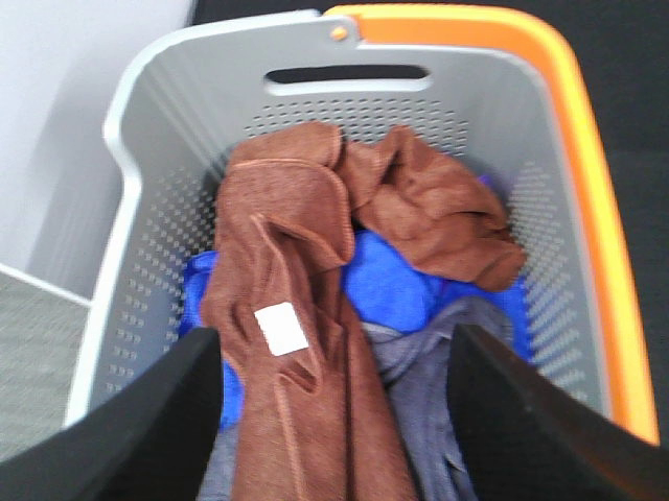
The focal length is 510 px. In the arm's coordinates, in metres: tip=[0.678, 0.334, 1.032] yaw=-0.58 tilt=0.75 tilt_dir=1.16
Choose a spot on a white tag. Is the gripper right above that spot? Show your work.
White tag: at (281, 329)
Where the gripper would land: (377, 403)
Gap right in the image ≈ -0.049 m
Gap up in the image ≈ 0.036 m
Image right, in the arm's axes = (cos(yaw), sin(yaw)) = (cos(-0.58), sin(-0.58)) = (0.836, -0.548)
Image up, in the arm's axes = (-sin(yaw), cos(yaw)) = (0.548, 0.836)
Move = gap right * image right + gap up * image up = -0.049 * (0.836, -0.548) + 0.036 * (0.548, 0.836) = (-0.021, 0.057) m
Target = tip + move = (0.678, 0.334) + (-0.021, 0.057) = (0.657, 0.391) m
Length of the move = sqrt((-0.021)^2 + 0.057^2) = 0.061 m
Lined up (within 0.02 m)? 0.061 >= 0.02, so no
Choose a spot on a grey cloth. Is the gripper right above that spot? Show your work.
Grey cloth: at (422, 364)
Where the gripper would land: (377, 403)
Gap right in the image ≈ 0.029 m
Gap up in the image ≈ 0.025 m
Image right, in the arm's axes = (cos(yaw), sin(yaw)) = (cos(-0.58), sin(-0.58)) = (0.836, -0.548)
Image up, in the arm's axes = (-sin(yaw), cos(yaw)) = (0.548, 0.836)
Move = gap right * image right + gap up * image up = 0.029 * (0.836, -0.548) + 0.025 * (0.548, 0.836) = (0.038, 0.005) m
Target = tip + move = (0.678, 0.334) + (0.038, 0.005) = (0.716, 0.339) m
Length of the move = sqrt(0.038^2 + 0.005^2) = 0.038 m
Lined up (within 0.02 m)? 0.038 >= 0.02, so no
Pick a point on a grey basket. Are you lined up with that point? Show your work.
Grey basket: at (125, 167)
Where the gripper would land: (377, 403)
Gap right in the image ≈ -0.144 m
Gap up in the image ≈ 0.132 m
Image right, in the arm's axes = (cos(yaw), sin(yaw)) = (cos(-0.58), sin(-0.58)) = (0.836, -0.548)
Image up, in the arm's axes = (-sin(yaw), cos(yaw)) = (0.548, 0.836)
Move = gap right * image right + gap up * image up = -0.144 * (0.836, -0.548) + 0.132 * (0.548, 0.836) = (-0.048, 0.189) m
Target = tip + move = (0.678, 0.334) + (-0.048, 0.189) = (0.630, 0.523) m
Length of the move = sqrt((-0.048)^2 + 0.189^2) = 0.195 m
Lined up (within 0.02 m)? 0.195 >= 0.02, so no
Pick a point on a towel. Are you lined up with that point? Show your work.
Towel: at (281, 262)
Where the gripper would land: (377, 403)
Gap right in the image ≈ -0.043 m
Gap up in the image ≈ 0.065 m
Image right, in the arm's axes = (cos(yaw), sin(yaw)) = (cos(-0.58), sin(-0.58)) = (0.836, -0.548)
Image up, in the arm's axes = (-sin(yaw), cos(yaw)) = (0.548, 0.836)
Move = gap right * image right + gap up * image up = -0.043 * (0.836, -0.548) + 0.065 * (0.548, 0.836) = (0.000, 0.078) m
Target = tip + move = (0.678, 0.334) + (0.000, 0.078) = (0.678, 0.412) m
Length of the move = sqrt(0.000^2 + 0.078^2) = 0.078 m
Lined up (within 0.02 m)? 0.078 >= 0.02, so no
